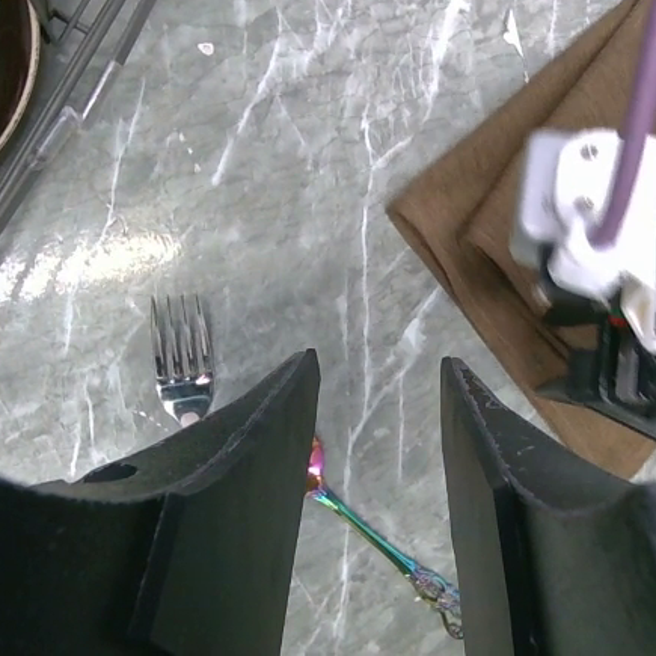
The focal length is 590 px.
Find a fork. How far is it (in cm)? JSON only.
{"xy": [180, 331], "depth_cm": 28.4}
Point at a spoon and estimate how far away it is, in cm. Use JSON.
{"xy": [430, 587], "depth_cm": 33.3}
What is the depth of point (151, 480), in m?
0.071
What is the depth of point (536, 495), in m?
0.066
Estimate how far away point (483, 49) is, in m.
0.343
